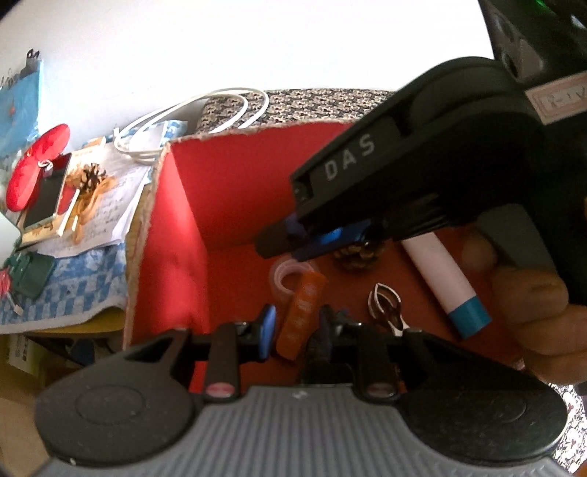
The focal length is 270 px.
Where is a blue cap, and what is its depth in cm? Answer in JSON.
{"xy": [470, 317], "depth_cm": 20.6}
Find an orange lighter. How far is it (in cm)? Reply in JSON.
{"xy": [303, 316], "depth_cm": 21.2}
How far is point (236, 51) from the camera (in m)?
0.440
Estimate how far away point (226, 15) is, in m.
0.373
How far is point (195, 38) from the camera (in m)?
0.396
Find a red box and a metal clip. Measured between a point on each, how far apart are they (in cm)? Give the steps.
Red box: pixel (191, 206), depth ≈ 21.3 cm
Metal clip: pixel (385, 306), depth ≈ 21.9 cm
Offset in the image plane ≈ 18.3 cm
Depth offset = 21.9 - 21.3 = 0.6 cm
Distance = sqrt(offset in the image plane^2 + depth offset^2) = sqrt(18.3^2 + 0.6^2) = 18.3 cm
